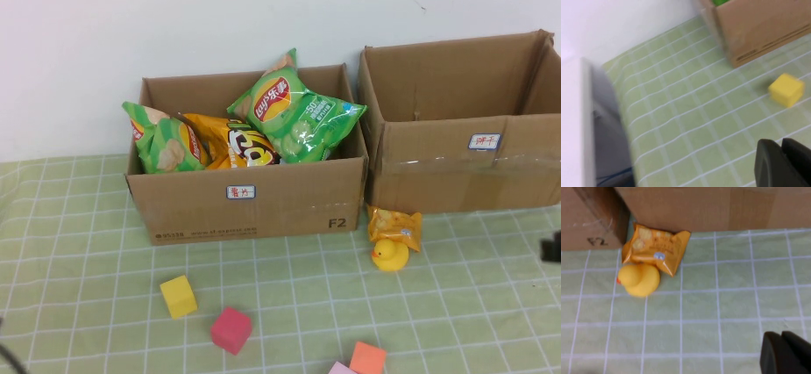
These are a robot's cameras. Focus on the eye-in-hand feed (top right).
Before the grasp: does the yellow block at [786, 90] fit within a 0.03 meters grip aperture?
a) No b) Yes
a
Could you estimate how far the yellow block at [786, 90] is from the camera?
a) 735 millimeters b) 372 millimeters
b
